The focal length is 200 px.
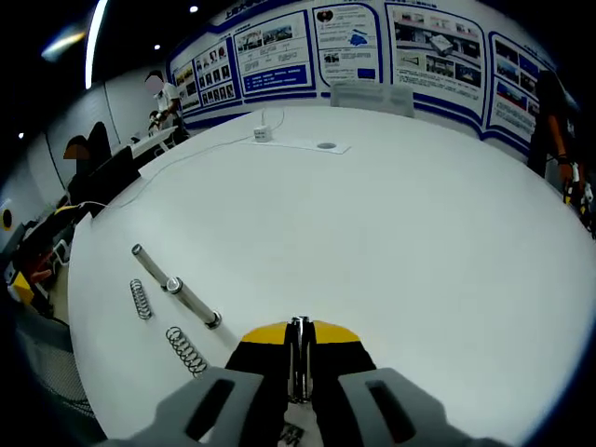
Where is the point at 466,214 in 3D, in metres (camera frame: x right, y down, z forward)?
(0.228, -0.023, 0.200)

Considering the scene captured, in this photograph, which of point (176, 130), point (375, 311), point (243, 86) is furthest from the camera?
point (243, 86)

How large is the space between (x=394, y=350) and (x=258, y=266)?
0.138 m

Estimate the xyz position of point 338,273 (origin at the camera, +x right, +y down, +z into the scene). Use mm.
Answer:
(32, 37, 166)

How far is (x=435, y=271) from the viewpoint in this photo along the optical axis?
151 mm

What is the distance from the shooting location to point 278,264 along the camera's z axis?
0.590 ft

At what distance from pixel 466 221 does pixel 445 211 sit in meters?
0.034

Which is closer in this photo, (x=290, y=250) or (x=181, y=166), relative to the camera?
(x=290, y=250)

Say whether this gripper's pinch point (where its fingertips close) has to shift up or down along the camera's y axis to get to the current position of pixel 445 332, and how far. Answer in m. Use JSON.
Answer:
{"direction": "down", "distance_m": 0.019}

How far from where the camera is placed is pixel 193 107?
115.02 inches

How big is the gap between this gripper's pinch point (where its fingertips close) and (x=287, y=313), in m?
0.023

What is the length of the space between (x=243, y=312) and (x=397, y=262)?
0.468ft

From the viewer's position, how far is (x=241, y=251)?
19.6 cm

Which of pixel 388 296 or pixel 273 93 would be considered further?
pixel 273 93

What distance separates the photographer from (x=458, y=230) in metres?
0.182

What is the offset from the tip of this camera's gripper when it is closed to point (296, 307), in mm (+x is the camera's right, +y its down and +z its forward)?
(-8, -1, 21)

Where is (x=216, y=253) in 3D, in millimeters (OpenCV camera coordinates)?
(-91, 24, 196)

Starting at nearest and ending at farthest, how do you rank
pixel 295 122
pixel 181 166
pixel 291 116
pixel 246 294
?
pixel 246 294
pixel 181 166
pixel 295 122
pixel 291 116

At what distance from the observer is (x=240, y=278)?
171mm

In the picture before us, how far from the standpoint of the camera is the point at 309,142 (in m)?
0.419

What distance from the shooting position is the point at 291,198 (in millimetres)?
254

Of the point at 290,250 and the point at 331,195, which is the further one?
the point at 331,195

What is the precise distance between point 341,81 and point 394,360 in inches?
42.76

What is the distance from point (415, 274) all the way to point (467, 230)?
11.4 centimetres

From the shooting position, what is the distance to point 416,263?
0.530ft

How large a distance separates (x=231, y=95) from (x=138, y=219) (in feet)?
9.947

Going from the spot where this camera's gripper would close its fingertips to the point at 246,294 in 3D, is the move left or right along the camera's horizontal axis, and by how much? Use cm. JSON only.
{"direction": "left", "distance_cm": 5.1}
